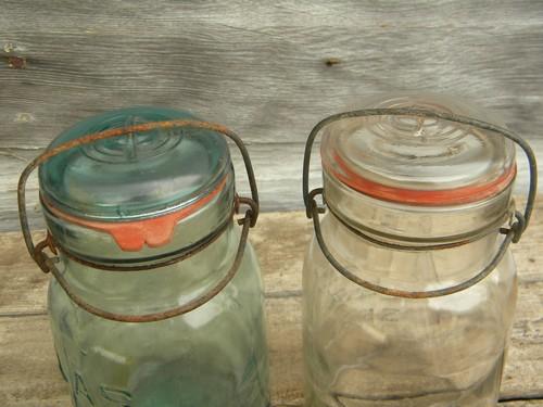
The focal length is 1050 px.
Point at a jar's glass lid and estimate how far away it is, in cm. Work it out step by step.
Location: (419, 154)
Edge pixels: (321, 145), (513, 163)
Size in pixels = sqrt((513 - 321)**2 + (163 - 145)**2) = 193 px
True size ~ 7.1 cm
Distance from the camera = focal length * true size / size in pixels = 1050 * 7.1 / 193 = 38.6 cm
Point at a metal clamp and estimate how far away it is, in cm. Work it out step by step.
Location: (185, 254)
Edge pixels: (24, 239), (259, 208)
Size in pixels = sqrt((259 - 24)**2 + (239 - 208)**2) = 237 px
True size ~ 9.4 cm
Distance from the camera = focal length * true size / size in pixels = 1050 * 9.4 / 237 = 41.6 cm
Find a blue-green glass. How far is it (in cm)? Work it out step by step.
Location: (133, 167)
Edge pixels: (41, 180), (228, 154)
Size in pixels = sqrt((228 - 41)**2 + (180 - 154)**2) = 189 px
True size ~ 6.9 cm
Distance from the camera = focal length * true size / size in pixels = 1050 * 6.9 / 189 = 38.3 cm
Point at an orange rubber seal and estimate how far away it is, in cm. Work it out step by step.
Location: (420, 194)
Edge pixels: (327, 170), (505, 188)
Size in pixels = sqrt((505 - 327)**2 + (188 - 170)**2) = 179 px
True size ~ 6.4 cm
Distance from the camera = focal length * true size / size in pixels = 1050 * 6.4 / 179 = 37.5 cm
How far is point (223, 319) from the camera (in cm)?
45.1
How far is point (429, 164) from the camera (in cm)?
37.9
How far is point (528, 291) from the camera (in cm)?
55.4
